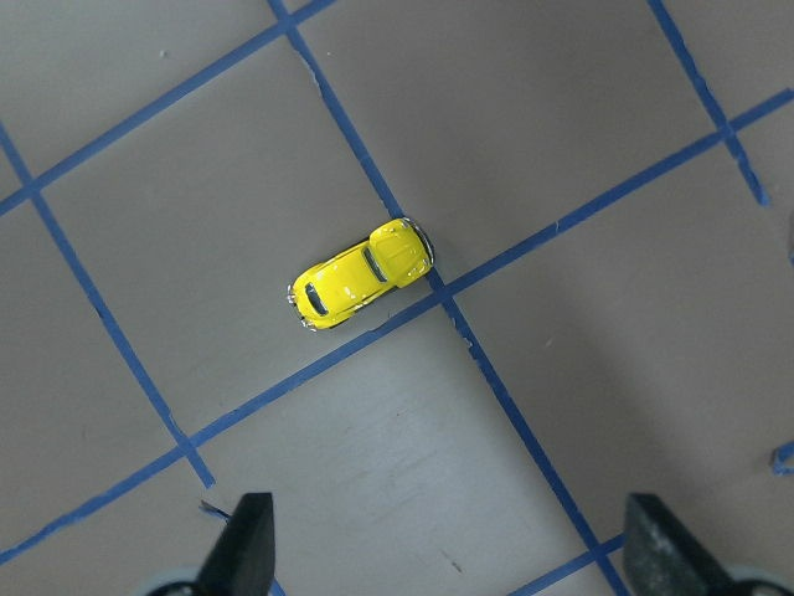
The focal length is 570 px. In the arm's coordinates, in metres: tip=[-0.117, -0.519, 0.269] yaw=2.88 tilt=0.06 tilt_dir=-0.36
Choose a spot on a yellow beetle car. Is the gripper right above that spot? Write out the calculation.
Yellow beetle car: pixel (387, 261)
Where the gripper would land: (437, 342)
Offset right in the picture ≈ -0.034 m
Offset up in the picture ≈ 0.061 m
Picture right, in the arm's axes = (cos(yaw), sin(yaw)) = (cos(2.88), sin(2.88)) = (-0.966, 0.259)
Picture up, in the arm's axes = (-sin(yaw), cos(yaw)) = (-0.259, -0.966)
Move = offset right × picture right + offset up × picture up = -0.034 × (-0.966, 0.259) + 0.061 × (-0.259, -0.966) = (0.017, -0.068) m
Goal = tip + move = (-0.117, -0.519) + (0.017, -0.068) = (-0.100, -0.587) m
Length of the move = √(0.017² + (-0.068)²) = 0.070 m
Lined up (within 0.02 m)? 0.070 ≥ 0.02, so no
